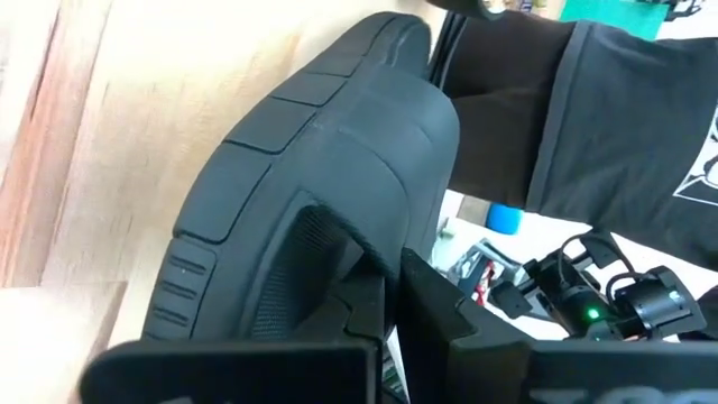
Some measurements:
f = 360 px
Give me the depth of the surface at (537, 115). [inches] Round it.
24 inches
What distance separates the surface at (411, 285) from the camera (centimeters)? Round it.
8 centimeters
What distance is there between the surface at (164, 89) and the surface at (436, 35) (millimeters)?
226 millimeters
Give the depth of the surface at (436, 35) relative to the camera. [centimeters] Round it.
29 centimeters
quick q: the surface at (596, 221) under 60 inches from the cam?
yes
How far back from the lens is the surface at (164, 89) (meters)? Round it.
0.13 meters
